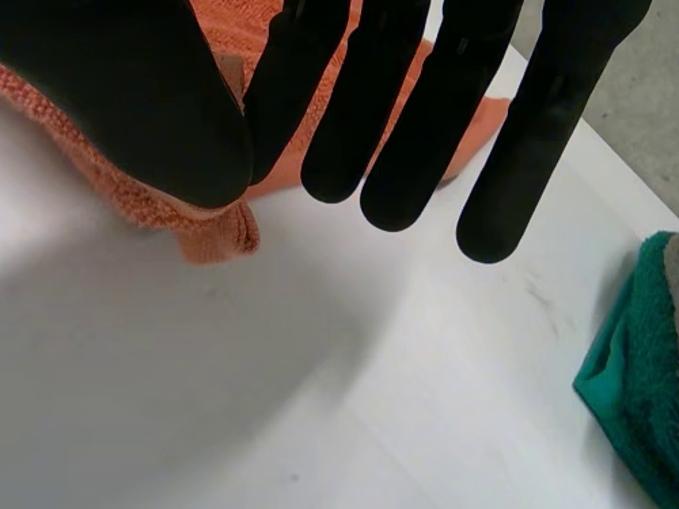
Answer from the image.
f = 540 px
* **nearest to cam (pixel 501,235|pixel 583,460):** pixel 501,235
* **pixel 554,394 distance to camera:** 25.7 cm
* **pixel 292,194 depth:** 22.7 cm
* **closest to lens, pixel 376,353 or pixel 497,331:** pixel 376,353
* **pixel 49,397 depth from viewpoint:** 13.1 cm
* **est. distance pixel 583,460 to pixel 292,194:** 17.5 cm
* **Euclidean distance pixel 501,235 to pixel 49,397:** 11.6 cm
